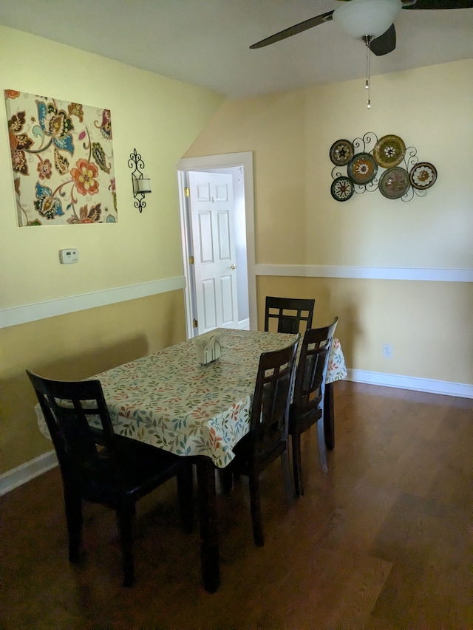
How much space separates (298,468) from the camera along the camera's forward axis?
2.51 m

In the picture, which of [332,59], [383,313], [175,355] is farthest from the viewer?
[383,313]

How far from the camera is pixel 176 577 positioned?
6.55ft

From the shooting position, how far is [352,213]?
4035 millimetres

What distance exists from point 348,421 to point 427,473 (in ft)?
2.59

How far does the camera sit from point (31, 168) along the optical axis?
8.87 feet

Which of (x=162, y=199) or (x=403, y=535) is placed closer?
(x=403, y=535)

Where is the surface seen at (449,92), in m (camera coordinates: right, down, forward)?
(1.56, -1.63, 3.50)

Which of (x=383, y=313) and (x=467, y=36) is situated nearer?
(x=467, y=36)

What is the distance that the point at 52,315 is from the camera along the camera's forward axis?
114 inches

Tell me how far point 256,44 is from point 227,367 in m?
1.56

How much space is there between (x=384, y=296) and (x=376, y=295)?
68 mm

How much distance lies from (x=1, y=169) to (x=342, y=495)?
2.52 meters

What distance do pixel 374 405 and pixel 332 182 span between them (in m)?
1.89

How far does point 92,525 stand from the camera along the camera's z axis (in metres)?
2.38

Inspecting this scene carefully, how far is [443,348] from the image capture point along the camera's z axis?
12.5 feet

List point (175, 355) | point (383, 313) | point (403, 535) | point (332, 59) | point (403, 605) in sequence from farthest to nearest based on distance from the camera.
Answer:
point (383, 313), point (332, 59), point (175, 355), point (403, 535), point (403, 605)

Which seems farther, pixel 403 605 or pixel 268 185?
pixel 268 185

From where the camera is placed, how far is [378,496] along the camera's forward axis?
8.20 feet

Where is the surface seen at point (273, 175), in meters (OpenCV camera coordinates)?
(0.34, -1.27, 4.36)

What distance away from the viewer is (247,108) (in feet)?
14.4

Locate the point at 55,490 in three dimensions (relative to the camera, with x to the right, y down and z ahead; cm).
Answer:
(-103, 100, 271)

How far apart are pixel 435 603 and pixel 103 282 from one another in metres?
2.55
